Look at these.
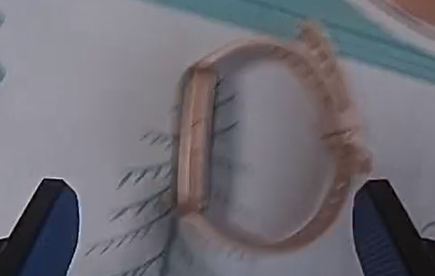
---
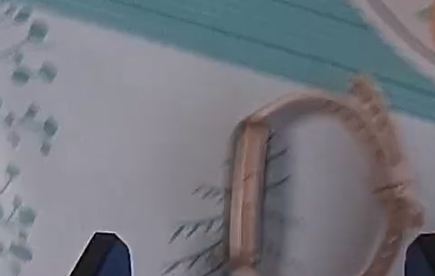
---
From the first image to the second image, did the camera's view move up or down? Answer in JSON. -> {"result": "up"}
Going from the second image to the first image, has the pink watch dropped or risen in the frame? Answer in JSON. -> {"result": "risen"}
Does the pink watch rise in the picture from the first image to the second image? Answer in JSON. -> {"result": "no"}
